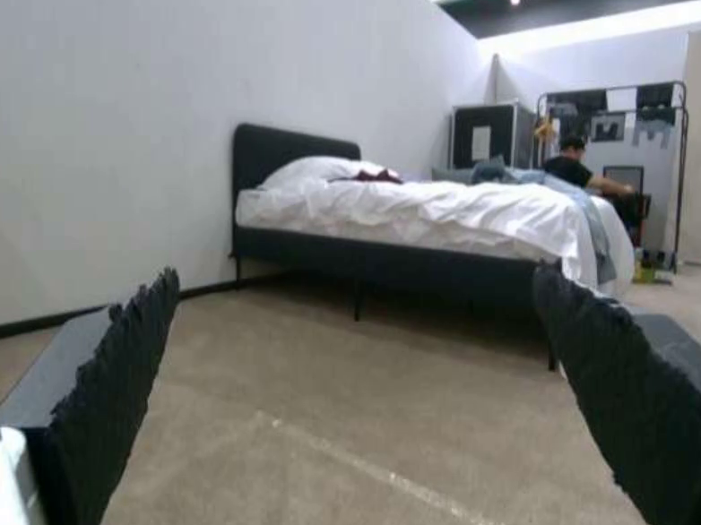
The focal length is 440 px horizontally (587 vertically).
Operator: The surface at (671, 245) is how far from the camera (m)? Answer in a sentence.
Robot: The surface at (671, 245) appears at a camera distance of 4.749 m.
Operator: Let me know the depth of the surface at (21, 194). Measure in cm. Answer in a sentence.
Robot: In camera coordinates, the surface at (21, 194) has a depth of 185.8 cm.
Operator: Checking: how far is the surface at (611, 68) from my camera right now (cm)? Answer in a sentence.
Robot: The distance between the lens and the surface at (611, 68) is 577.3 cm.
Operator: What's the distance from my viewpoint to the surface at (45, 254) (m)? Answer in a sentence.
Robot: Measured from the camera, the surface at (45, 254) is 1.942 m away.
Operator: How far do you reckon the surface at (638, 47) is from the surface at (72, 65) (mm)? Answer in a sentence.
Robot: distance from the surface at (638, 47) to the surface at (72, 65) is roughly 6126 mm
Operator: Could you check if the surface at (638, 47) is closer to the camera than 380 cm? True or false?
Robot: false
